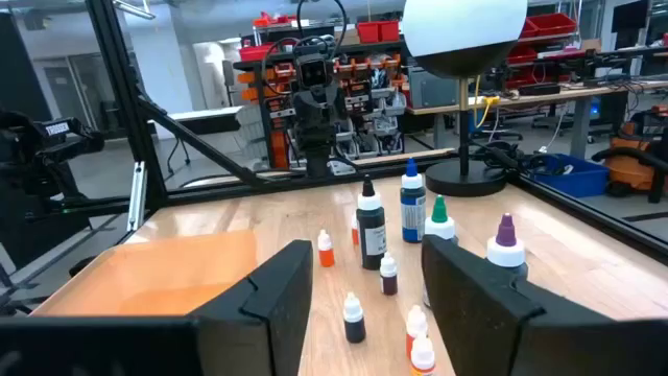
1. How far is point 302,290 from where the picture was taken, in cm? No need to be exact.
approx. 8 centimetres
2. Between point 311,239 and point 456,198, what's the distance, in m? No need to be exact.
approx. 0.28 metres
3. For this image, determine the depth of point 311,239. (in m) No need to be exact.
approx. 0.53 metres
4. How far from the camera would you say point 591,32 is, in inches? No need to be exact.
approx. 168 inches
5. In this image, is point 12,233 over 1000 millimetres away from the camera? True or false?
true
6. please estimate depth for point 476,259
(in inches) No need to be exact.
approx. 3 inches
